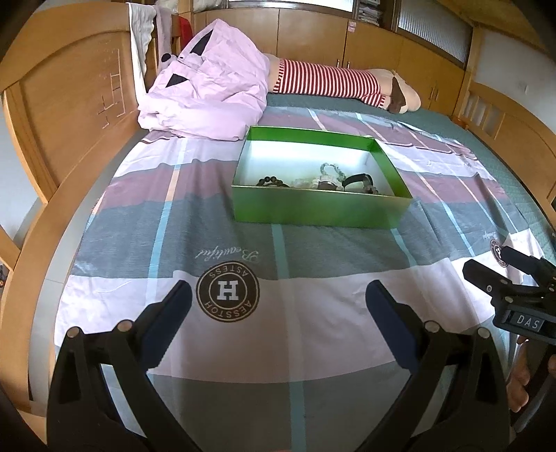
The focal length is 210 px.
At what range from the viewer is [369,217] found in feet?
1.030

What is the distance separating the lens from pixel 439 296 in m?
0.248

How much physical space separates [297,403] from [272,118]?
697 millimetres

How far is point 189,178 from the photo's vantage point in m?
0.395

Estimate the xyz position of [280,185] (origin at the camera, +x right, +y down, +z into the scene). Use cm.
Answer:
(0.4, -6.4, 38.3)

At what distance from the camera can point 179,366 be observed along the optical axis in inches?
7.04

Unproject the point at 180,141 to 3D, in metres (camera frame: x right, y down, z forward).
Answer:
(-0.264, -0.215, 0.505)

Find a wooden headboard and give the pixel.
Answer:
(59, 115)

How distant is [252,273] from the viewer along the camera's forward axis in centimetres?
27.0

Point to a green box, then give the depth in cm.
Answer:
(320, 208), 30.2 cm

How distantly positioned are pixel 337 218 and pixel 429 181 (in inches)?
13.93

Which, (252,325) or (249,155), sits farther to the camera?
(249,155)

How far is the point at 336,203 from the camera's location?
0.294m

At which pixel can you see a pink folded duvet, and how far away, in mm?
[209, 101], 475 mm

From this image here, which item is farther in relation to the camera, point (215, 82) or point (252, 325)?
point (215, 82)

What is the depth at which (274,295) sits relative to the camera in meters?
0.253

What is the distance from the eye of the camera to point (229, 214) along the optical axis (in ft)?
1.104

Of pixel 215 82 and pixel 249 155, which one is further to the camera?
pixel 215 82

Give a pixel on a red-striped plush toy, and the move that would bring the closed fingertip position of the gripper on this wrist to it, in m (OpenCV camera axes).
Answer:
[334, 83], offset (0.263, -0.677, 0.699)

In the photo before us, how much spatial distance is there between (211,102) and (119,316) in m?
0.508

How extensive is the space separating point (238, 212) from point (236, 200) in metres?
0.025
